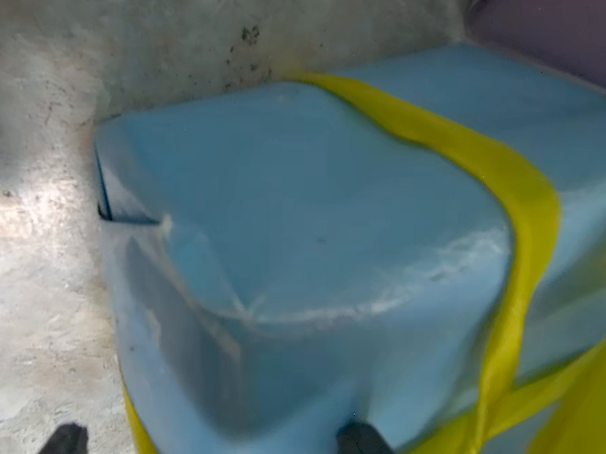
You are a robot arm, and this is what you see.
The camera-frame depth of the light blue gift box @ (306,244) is 8.3 cm.
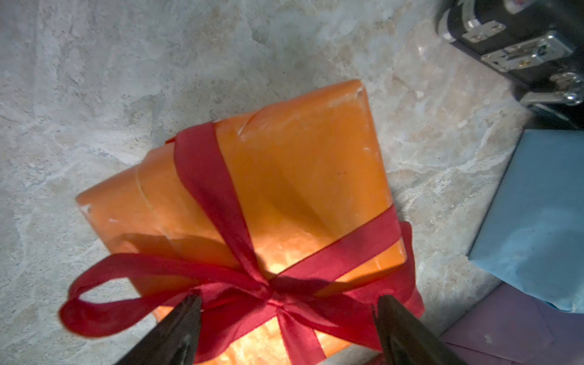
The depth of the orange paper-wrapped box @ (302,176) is 9.7 cm.
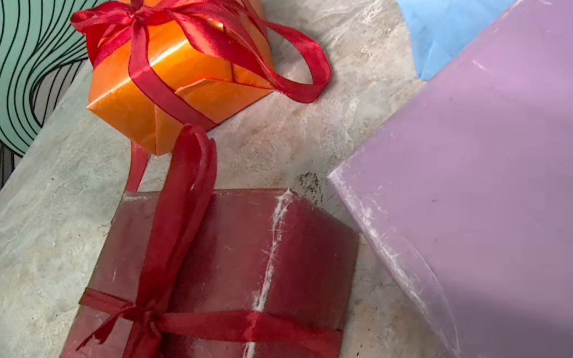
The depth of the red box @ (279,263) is 17.6 cm.
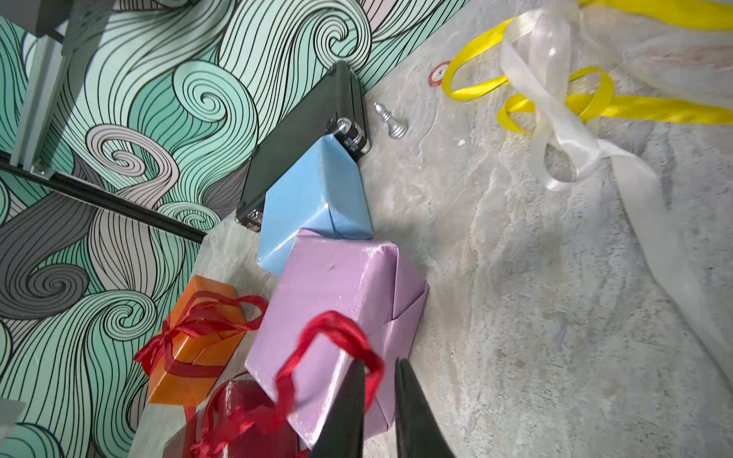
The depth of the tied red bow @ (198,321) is 37.0 cm.
